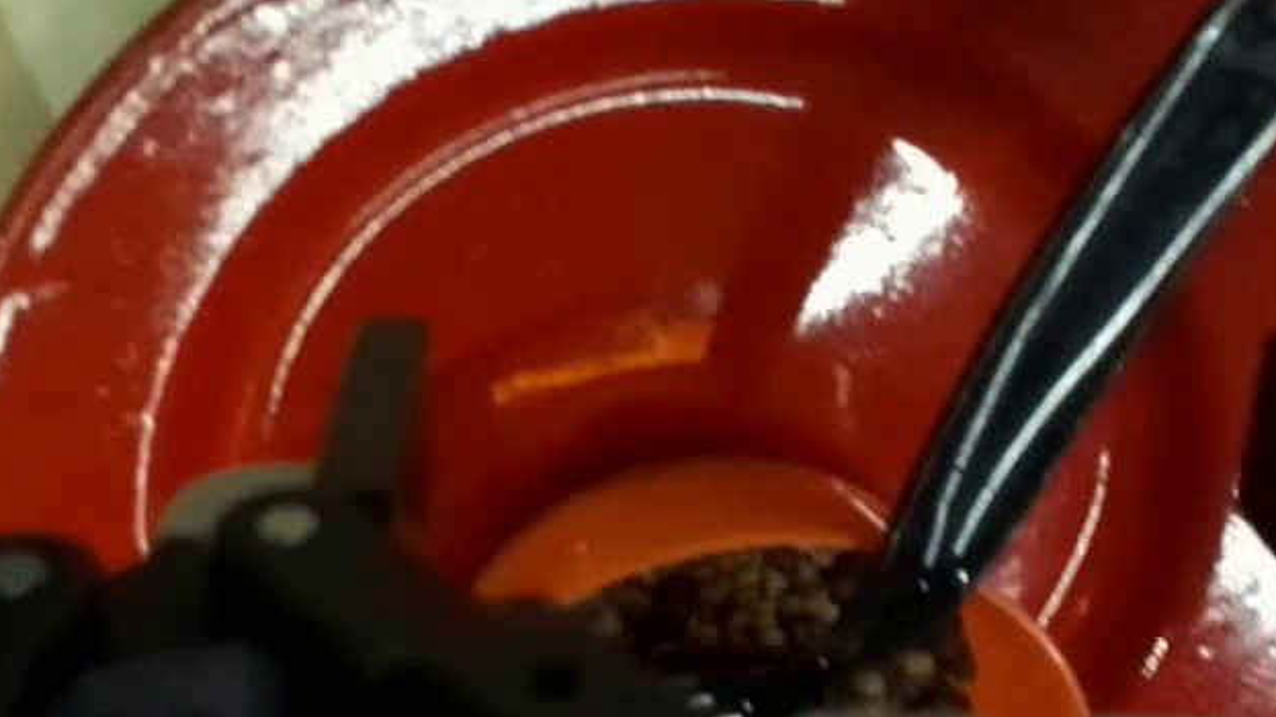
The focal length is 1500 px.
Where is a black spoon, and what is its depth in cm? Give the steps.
Position in the image: (1256, 54)
Opposite edges: (1027, 268), (1129, 343)
Size in pixels = sqrt((1129 - 1027)^2 + (343 - 268)^2) = 127 px
Real size ≈ 1.7 cm
Depth = focal length * real size / size in pixels = 1500 * 1.7 / 127 = 20.1 cm
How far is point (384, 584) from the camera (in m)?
0.11
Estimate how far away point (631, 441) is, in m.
0.27
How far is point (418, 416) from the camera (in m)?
0.14
